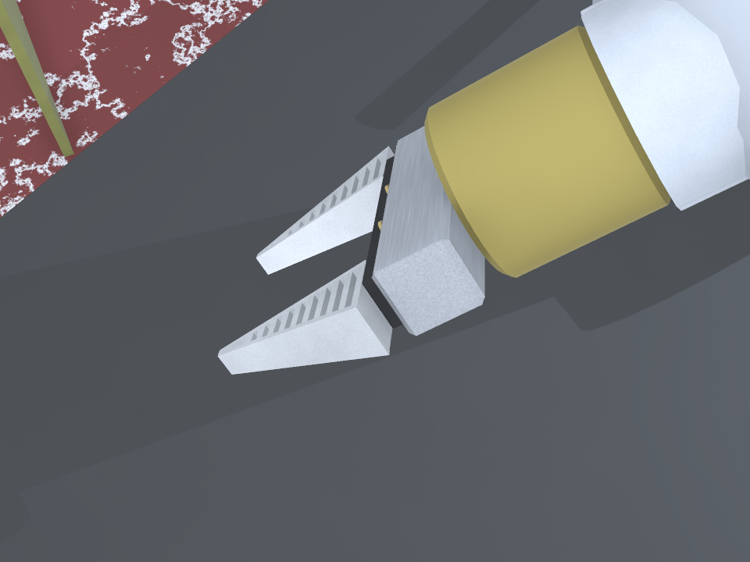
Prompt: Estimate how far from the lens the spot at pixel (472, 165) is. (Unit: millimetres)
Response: 387 millimetres

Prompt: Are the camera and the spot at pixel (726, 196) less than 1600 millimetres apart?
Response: yes

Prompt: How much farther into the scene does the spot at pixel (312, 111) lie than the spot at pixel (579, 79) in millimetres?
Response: 491 millimetres

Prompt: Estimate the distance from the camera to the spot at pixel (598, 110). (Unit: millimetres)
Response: 372 millimetres

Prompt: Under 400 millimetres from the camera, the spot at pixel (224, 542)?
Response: no

